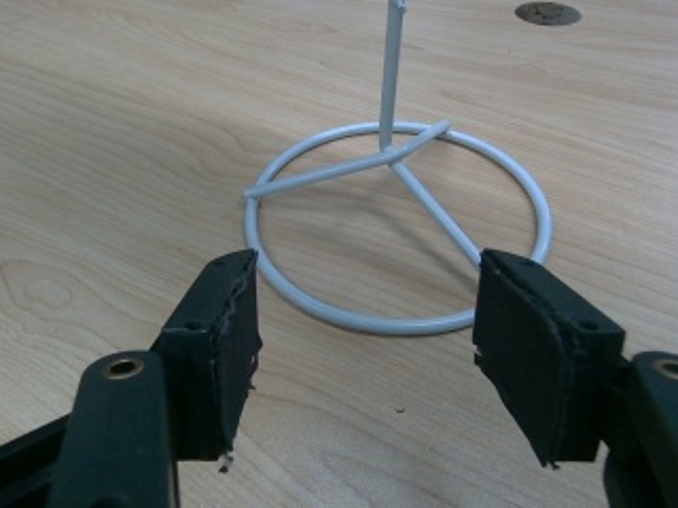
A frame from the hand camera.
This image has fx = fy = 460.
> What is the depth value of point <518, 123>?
Around 26.0 centimeters
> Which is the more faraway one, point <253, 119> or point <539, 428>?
Point <253, 119>
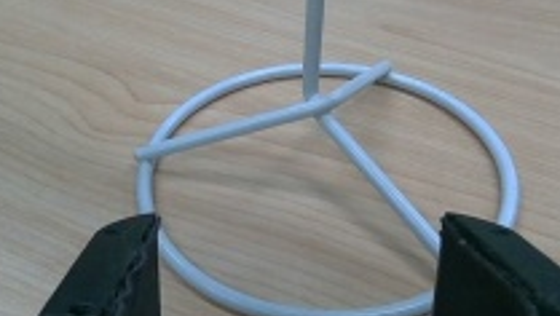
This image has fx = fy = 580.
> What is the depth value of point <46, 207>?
Around 20.7 centimeters
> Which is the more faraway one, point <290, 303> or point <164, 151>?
Point <164, 151>
